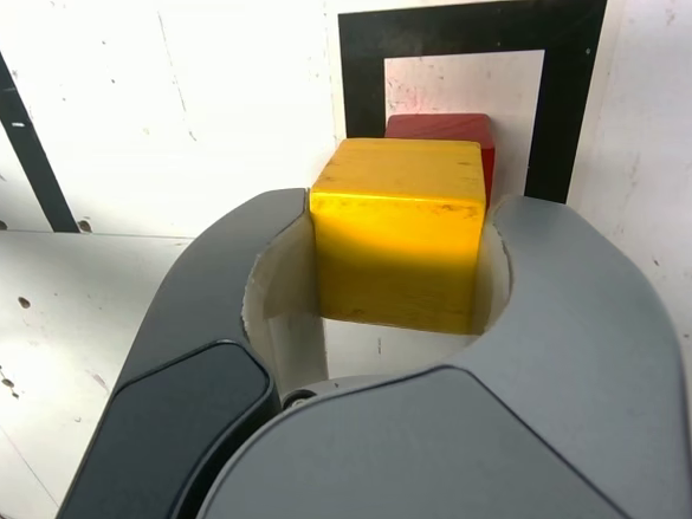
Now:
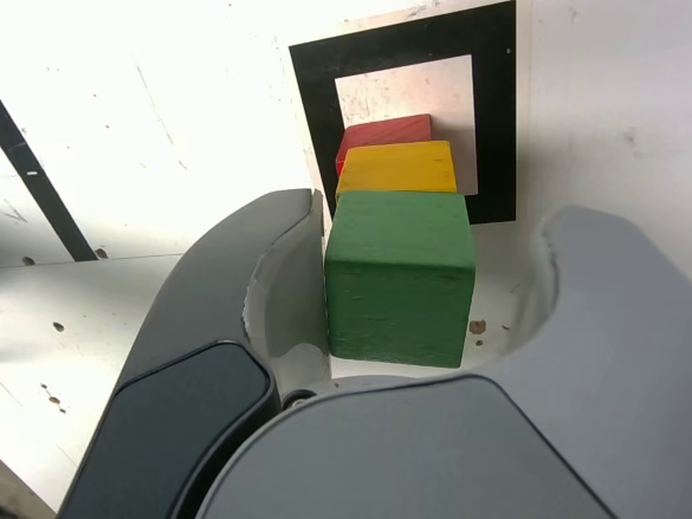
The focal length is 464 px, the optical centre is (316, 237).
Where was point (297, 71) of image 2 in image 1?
[343, 44]
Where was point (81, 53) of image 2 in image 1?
out of view
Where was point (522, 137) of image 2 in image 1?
[583, 152]
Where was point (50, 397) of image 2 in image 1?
[3, 379]
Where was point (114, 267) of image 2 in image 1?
[96, 244]
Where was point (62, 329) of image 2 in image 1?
[27, 305]
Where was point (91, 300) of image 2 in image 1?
[65, 278]
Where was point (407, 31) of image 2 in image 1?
[477, 13]
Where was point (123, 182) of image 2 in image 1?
[122, 148]
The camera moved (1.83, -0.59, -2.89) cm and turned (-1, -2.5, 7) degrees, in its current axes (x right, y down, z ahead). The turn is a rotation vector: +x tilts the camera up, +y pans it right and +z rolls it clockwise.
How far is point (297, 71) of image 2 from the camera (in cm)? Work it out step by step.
Match in image 1: (343, 44)
Lens distortion: small
Without the rotation = (343, 44) rotated by (1, 2.5, -7) degrees = (339, 31)
Shift in x = 339 - 297 = 42 px
Pixels from centre = 339 - 316 = 23 px
Depth = (focal length · move right - pixels from centre · move ahead) / shift = (464 · 1.83 - 23 · (-2.89)) / 42 = (849.12 - (-66.47)) / 42 = 915.59 / 42 = 21.8 cm
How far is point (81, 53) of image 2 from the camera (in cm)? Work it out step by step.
Match in image 1: out of view, so can't triangulate
Depth ≈ 23.2 cm
